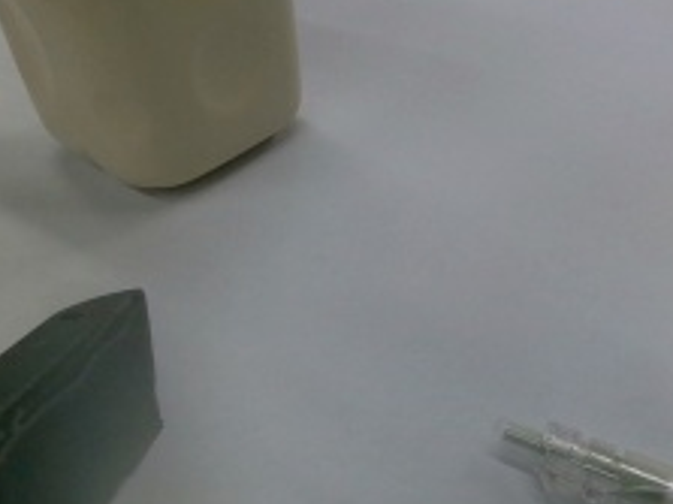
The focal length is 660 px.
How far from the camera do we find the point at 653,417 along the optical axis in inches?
5.95

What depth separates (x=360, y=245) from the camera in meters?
0.21

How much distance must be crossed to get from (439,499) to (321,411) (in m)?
0.04

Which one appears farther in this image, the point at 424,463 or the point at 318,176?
the point at 318,176

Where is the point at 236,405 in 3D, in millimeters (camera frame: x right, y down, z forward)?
(-24, 39, 166)

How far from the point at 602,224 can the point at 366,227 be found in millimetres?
77

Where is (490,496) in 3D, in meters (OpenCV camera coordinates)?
(0.034, 0.054, 0.140)

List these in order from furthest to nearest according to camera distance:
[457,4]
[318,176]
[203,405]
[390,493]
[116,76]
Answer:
[457,4] > [318,176] > [116,76] > [203,405] > [390,493]

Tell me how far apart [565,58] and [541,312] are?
0.17 m

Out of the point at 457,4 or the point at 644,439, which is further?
the point at 457,4

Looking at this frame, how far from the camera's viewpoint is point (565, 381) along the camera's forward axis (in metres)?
0.16

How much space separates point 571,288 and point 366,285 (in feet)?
0.20

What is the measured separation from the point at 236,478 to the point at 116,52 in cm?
12.5

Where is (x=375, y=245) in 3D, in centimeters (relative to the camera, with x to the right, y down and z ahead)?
(1.3, -0.2, 20.8)

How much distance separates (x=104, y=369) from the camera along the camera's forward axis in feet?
0.24

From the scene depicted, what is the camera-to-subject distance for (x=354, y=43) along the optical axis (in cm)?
32.5

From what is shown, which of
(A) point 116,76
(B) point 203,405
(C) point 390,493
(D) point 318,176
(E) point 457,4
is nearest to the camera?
(C) point 390,493

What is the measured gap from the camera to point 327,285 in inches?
7.73

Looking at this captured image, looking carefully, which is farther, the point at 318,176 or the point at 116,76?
the point at 318,176

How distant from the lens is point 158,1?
19.5 centimetres

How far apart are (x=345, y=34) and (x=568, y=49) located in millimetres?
110

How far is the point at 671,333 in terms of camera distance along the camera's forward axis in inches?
6.72

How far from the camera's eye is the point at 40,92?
9.23 inches
